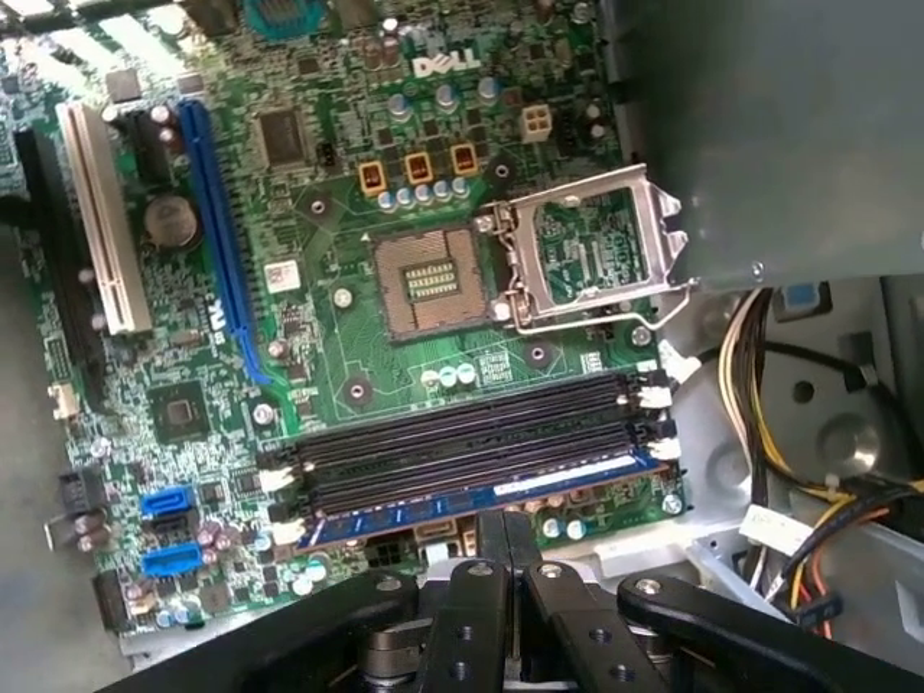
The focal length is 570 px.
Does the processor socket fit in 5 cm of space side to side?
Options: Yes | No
Yes
